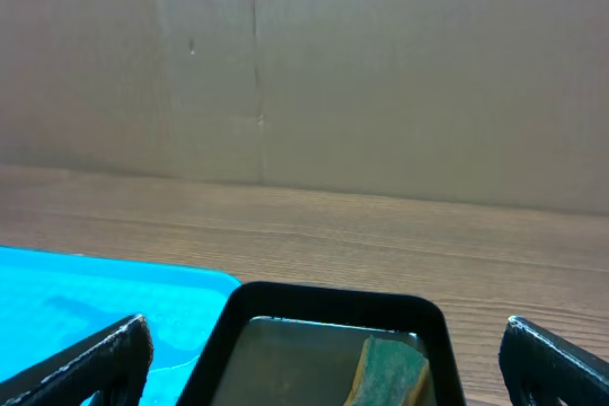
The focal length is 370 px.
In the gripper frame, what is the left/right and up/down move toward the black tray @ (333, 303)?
1 centimetre right, 16 centimetres down
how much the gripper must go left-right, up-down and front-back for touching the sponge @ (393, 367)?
5 centimetres right, 15 centimetres down, 12 centimetres forward
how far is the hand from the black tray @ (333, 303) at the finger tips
About 25 centimetres
